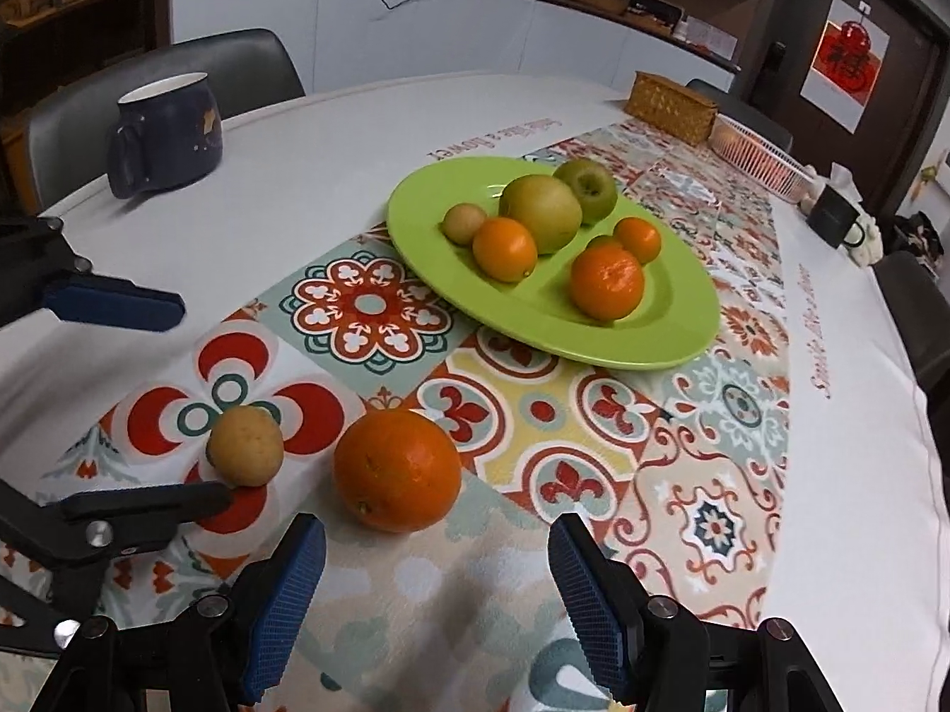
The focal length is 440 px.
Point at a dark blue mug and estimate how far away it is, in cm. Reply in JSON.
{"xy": [165, 141], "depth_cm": 23.3}
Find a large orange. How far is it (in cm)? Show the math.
Location: (396, 470)
Opposite edges: (333, 470), (461, 470)
Apparent size = 461 - 333 = 128 px
Real size: about 3.9 cm
Distance = focal length * real size / apparent size = 440 * 3.9 / 128 = 13.4 cm
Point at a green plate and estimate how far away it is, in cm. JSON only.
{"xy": [671, 326], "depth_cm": 21.7}
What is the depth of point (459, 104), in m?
0.466
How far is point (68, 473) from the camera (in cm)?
13.6
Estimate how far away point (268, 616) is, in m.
0.076
